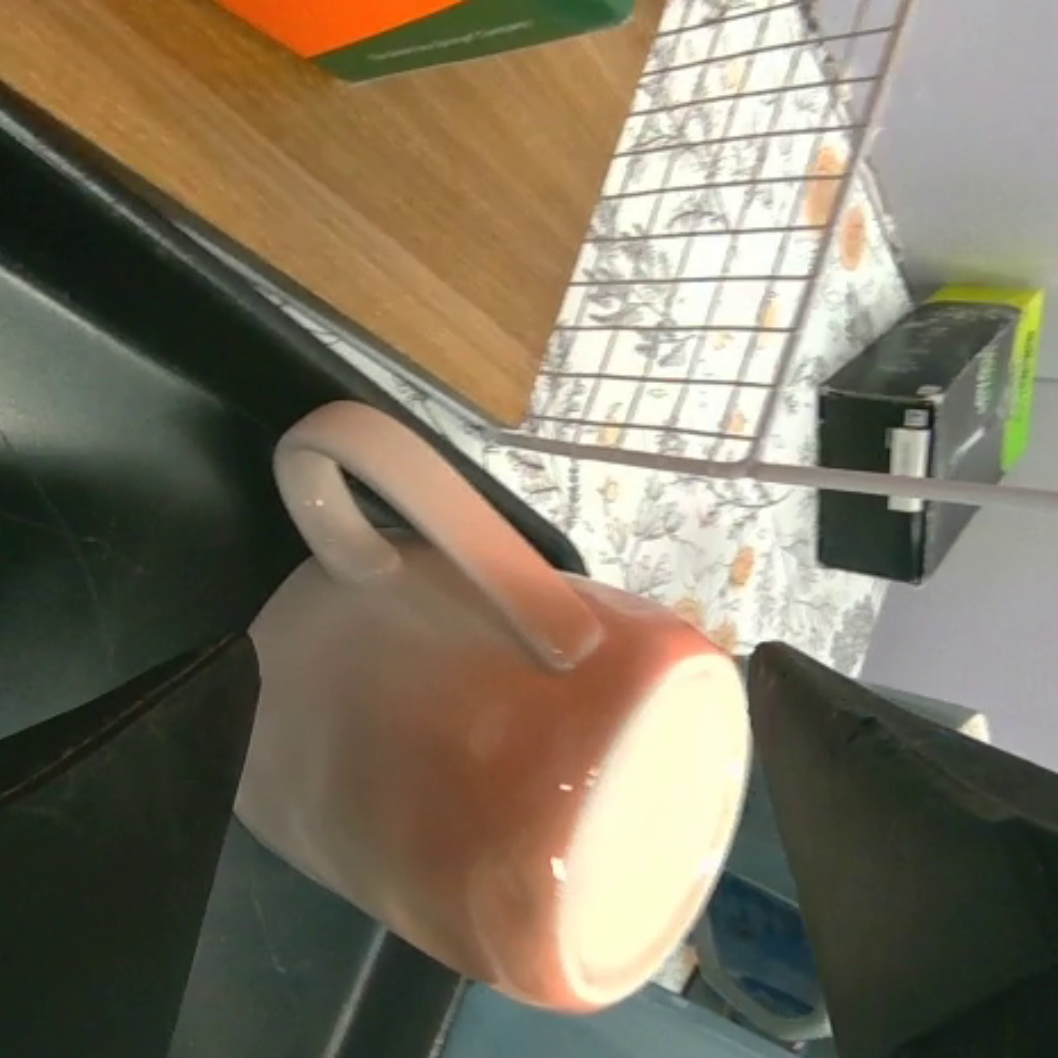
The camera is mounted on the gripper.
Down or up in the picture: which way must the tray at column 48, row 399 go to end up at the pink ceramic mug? down
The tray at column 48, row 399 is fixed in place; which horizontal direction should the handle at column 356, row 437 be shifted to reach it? left
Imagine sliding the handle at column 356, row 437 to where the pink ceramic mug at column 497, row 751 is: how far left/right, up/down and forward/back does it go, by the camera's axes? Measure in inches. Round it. 1 inch to the right / 2 inches down / 1 inch back
